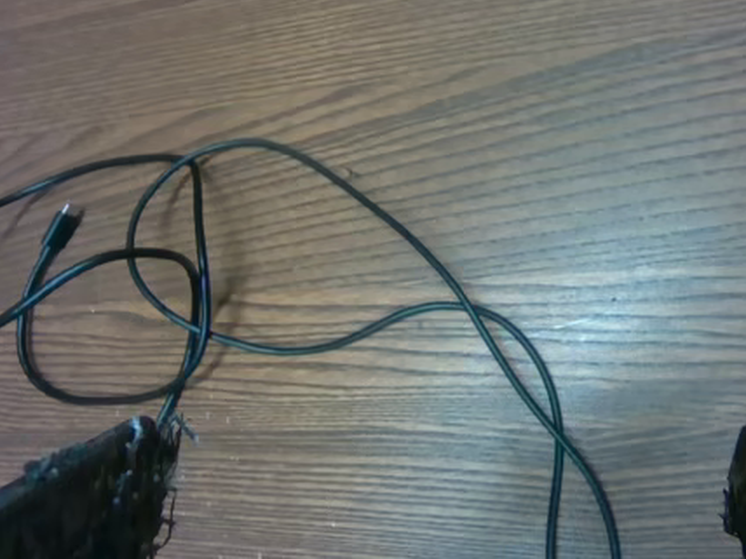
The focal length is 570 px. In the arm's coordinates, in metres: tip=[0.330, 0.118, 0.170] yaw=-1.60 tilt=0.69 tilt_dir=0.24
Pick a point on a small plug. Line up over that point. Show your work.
Small plug: pixel (67, 220)
Going straight down, the gripper lands at: (542, 403)
Error right in the image ≈ -0.295 m
Error up in the image ≈ 0.106 m
Image right, in the arm's axes = (cos(yaw), sin(yaw)) = (cos(-1.60), sin(-1.60)) = (-0.029, -1.000)
Image up, in the arm's axes = (-sin(yaw), cos(yaw)) = (1.000, -0.029)
Move = error right · image right + error up · image up = -0.295 · (-0.029, -1.000) + 0.106 · (1.000, -0.029) = (0.115, 0.292) m
New position = tip + move = (0.330, 0.118) + (0.115, 0.292) = (0.445, 0.410) m
Distance to move = √(0.115² + 0.292²) = 0.314 m
Already lined up (within 0.02 m)? 0.314 ≥ 0.02, so no
